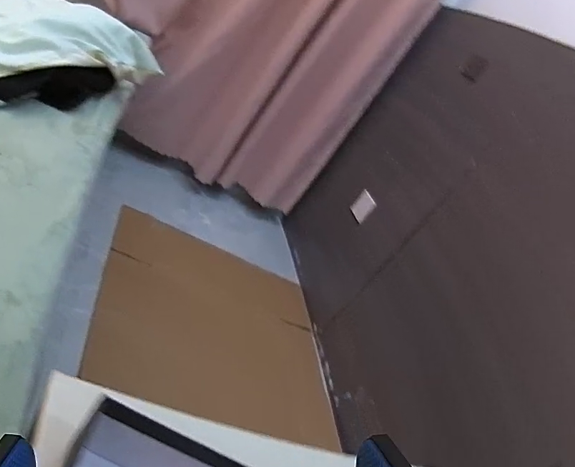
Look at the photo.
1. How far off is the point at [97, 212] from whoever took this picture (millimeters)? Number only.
1176
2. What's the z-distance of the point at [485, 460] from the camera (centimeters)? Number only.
71.5
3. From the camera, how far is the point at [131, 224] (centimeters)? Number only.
122.6
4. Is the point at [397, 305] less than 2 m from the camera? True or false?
True.
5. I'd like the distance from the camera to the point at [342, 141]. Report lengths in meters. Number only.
1.738
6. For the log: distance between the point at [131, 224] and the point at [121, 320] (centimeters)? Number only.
38.9
